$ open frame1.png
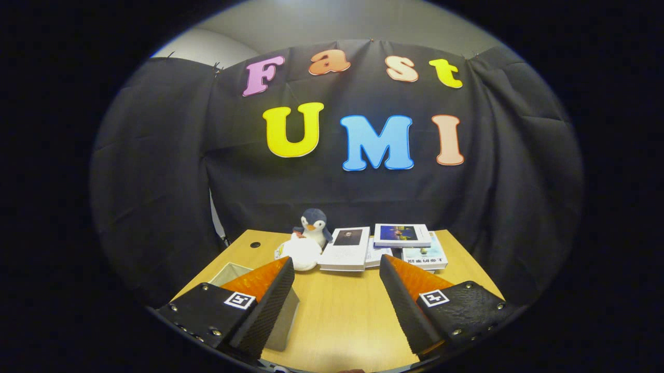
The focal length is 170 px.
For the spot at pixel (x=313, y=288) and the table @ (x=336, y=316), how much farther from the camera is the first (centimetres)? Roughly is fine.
12 centimetres, approximately.
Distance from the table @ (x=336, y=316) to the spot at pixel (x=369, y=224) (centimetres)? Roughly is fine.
Close to 60 centimetres.
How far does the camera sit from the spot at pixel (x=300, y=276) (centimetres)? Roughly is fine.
54 centimetres, roughly.
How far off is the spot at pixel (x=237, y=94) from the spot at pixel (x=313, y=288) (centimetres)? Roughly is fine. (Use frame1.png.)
Roughly 122 centimetres in a straight line.
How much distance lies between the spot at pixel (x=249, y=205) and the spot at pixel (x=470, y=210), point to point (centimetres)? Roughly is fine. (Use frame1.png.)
130 centimetres or so.
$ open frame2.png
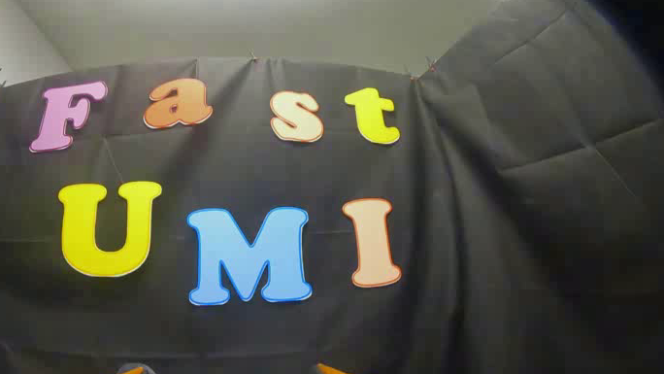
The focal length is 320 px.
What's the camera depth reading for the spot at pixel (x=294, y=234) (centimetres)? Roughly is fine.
92 centimetres or so.
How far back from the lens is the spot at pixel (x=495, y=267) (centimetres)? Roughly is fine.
Depth: 87 centimetres.
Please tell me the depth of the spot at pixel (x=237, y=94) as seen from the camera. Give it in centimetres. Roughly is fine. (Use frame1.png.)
74 centimetres or so.
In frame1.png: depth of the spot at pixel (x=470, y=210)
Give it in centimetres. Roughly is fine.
73 centimetres, roughly.
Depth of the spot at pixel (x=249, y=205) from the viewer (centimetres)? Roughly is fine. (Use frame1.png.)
About 94 centimetres from the camera.
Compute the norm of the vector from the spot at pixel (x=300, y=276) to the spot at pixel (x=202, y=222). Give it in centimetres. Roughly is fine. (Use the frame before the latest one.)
The distance is about 77 centimetres.
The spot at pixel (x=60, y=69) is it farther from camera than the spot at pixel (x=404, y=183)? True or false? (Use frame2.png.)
True.
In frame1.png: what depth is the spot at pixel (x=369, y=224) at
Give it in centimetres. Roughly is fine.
It's 89 centimetres away.
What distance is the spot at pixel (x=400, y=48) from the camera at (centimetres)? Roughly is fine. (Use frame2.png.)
It's about 241 centimetres away.
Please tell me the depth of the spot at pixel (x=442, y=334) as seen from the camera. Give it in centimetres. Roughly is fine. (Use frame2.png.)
It's roughly 87 centimetres from the lens.
